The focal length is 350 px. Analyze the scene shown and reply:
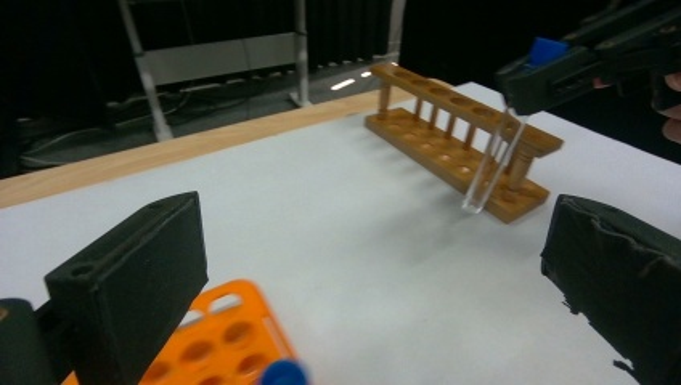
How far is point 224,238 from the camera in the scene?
31.7cm

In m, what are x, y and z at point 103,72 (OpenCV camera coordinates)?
(-1.233, -0.628, 1.800)

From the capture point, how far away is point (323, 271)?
29.0 cm

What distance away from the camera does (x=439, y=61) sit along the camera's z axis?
1.439 meters

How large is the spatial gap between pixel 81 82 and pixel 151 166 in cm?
130.0

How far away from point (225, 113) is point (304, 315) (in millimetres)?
1819

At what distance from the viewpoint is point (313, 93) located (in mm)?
2150

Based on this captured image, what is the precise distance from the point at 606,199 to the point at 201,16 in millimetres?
1970

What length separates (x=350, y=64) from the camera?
8.499ft

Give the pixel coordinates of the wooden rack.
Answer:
(461,137)

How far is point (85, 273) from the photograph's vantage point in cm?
5.4

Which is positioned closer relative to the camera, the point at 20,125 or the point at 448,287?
the point at 448,287

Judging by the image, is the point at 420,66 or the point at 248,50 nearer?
the point at 420,66

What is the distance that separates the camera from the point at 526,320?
0.854 feet

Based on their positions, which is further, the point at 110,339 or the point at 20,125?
the point at 20,125

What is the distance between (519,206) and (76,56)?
5.292ft

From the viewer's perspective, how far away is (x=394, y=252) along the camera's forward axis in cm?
31.0

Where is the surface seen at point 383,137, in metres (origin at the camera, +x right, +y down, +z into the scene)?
(0.057, -0.076, 0.469)
